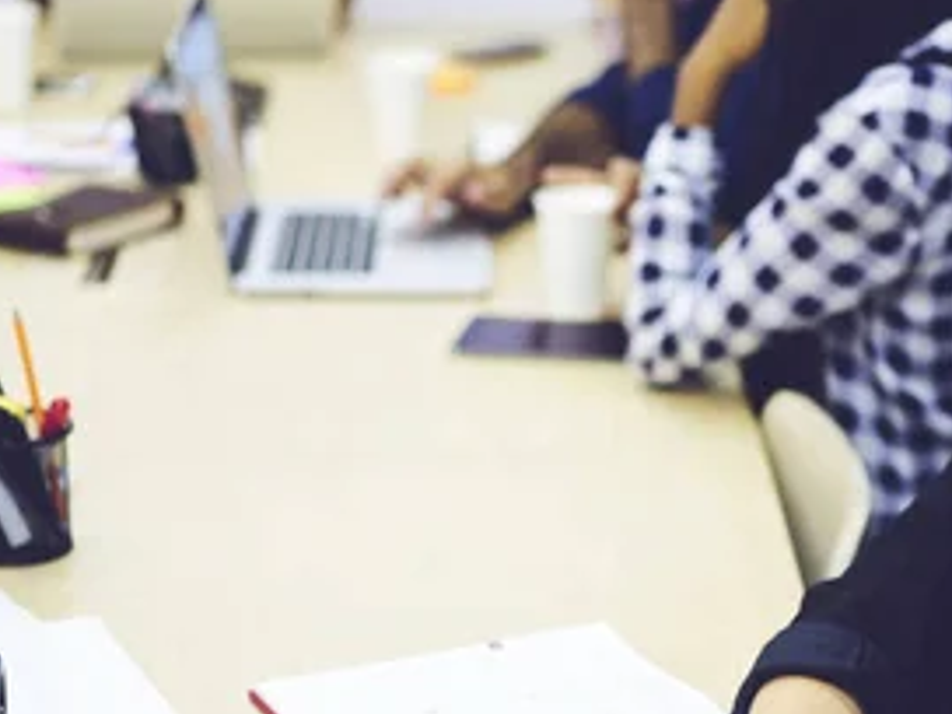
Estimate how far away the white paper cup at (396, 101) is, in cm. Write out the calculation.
Edge pixels: (412, 46), (385, 170)
Actual size ≈ 16.4 cm
Apparent size = √((412 - 385)² + (170 - 46)²) = 127 px
Focal length ≈ 2370 px
Depth = focal length × actual size / apparent size = 2370 × 16.4 / 127 = 306.0 cm
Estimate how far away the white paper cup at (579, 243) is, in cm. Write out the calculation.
Edge pixels: (575, 183), (575, 320)
Actual size ≈ 14.2 cm
Apparent size = 320 - 183 = 137 px
Depth = focal length × actual size / apparent size = 2370 × 14.2 / 137 = 245.6 cm
